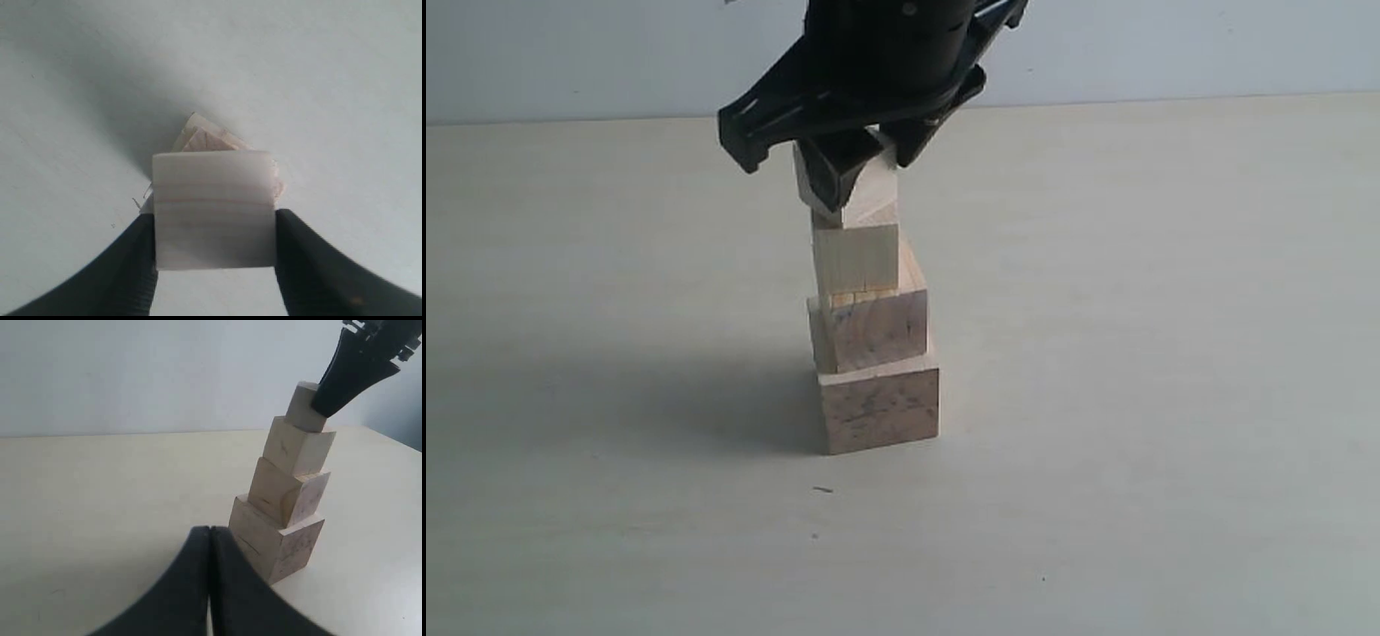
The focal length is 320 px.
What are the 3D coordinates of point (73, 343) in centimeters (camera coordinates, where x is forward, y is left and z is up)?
(59.8, 25.0, 21.9)

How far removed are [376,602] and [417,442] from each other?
1.146 m

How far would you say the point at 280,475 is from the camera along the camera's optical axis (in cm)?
35.6

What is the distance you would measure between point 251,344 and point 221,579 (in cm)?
75.0

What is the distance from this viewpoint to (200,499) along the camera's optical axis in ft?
1.740

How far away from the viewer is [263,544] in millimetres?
371

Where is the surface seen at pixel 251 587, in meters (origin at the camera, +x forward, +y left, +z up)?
(0.077, -0.010, -0.029)

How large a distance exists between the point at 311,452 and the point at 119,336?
0.464m

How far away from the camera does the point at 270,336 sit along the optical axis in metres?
0.770

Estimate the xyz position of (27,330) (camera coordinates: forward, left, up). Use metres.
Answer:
(0.558, 0.311, 0.227)

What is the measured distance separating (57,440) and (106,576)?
1.248 feet

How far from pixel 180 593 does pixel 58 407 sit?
2.145 ft

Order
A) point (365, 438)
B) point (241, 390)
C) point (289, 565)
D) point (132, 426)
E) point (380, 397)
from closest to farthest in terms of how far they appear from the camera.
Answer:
1. point (289, 565)
2. point (132, 426)
3. point (241, 390)
4. point (365, 438)
5. point (380, 397)

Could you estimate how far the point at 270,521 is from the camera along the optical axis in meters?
0.367

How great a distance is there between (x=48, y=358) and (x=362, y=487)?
0.651m

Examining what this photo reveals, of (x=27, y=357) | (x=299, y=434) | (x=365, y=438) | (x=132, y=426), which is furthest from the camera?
(x=365, y=438)

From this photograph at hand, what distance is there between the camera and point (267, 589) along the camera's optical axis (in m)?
0.078

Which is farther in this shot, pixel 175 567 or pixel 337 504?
pixel 337 504

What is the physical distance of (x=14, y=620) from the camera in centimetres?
30.1

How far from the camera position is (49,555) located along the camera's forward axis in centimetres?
37.8

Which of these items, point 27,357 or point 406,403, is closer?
point 27,357

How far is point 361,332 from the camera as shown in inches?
10.44

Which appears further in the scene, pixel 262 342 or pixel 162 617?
pixel 262 342
